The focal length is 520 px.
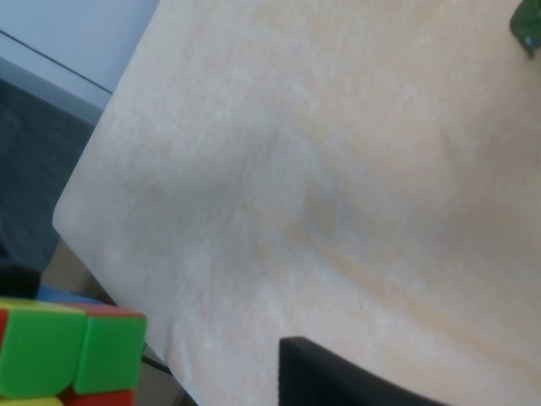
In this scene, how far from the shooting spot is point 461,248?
0.902 ft

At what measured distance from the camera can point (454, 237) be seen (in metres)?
0.28

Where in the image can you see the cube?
(60,352)

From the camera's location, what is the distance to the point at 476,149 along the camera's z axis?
0.28m
